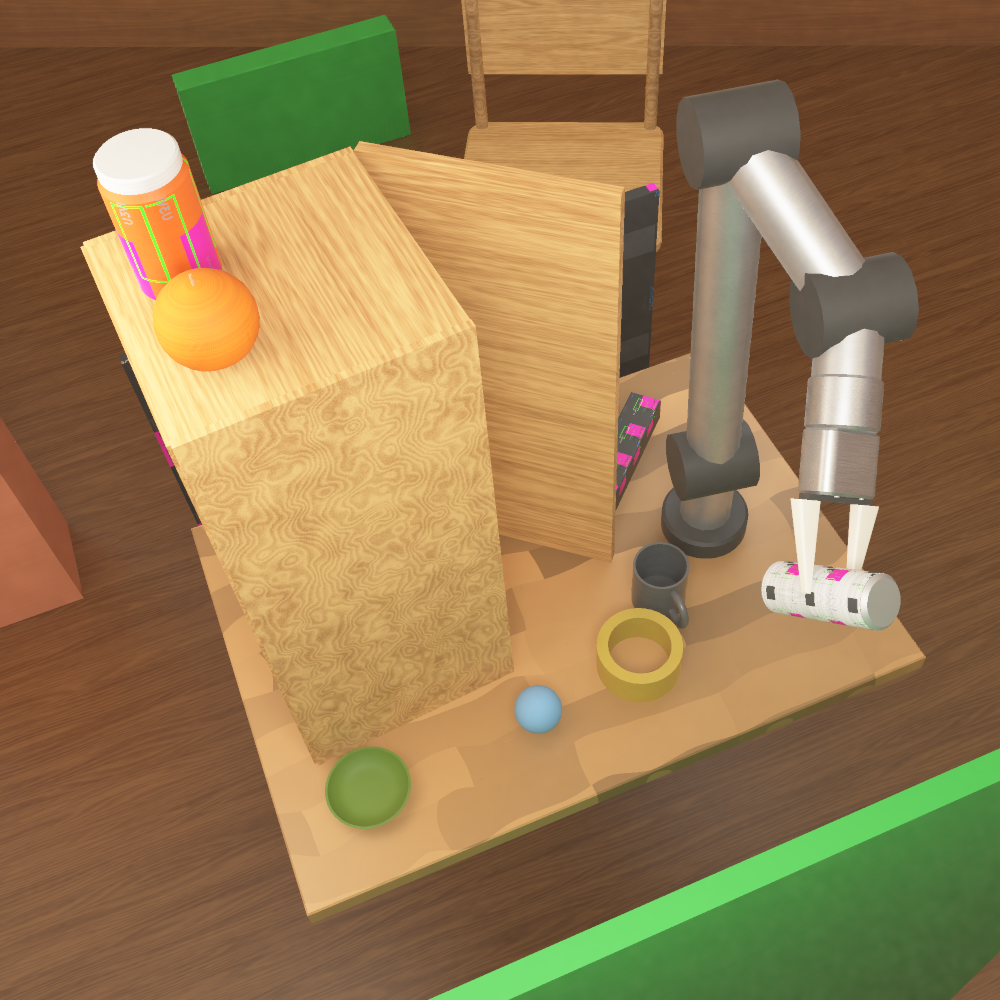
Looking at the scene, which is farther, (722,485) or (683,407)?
(683,407)

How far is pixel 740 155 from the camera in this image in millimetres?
1078

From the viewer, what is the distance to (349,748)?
1393 millimetres

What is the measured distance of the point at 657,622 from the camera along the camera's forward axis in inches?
55.90

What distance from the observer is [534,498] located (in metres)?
1.47

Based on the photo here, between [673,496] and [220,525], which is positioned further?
[673,496]

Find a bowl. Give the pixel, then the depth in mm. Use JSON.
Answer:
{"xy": [367, 787], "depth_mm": 1365}

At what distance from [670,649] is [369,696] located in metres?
0.37

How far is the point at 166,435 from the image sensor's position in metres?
0.91

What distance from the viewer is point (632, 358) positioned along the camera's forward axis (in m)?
2.00

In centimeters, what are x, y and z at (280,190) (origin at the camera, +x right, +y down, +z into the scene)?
(-20.2, -28.5, 107.7)

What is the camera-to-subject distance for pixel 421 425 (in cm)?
102.0

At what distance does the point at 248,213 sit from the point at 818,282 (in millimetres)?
528

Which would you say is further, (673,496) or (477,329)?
(673,496)

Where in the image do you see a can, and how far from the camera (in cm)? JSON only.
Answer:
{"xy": [833, 595], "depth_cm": 108.4}

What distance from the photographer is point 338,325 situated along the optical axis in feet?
3.18

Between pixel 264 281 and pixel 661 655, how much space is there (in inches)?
27.86

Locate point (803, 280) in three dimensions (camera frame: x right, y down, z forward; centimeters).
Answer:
(28.7, -20.8, 110.6)

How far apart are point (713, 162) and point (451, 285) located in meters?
0.29
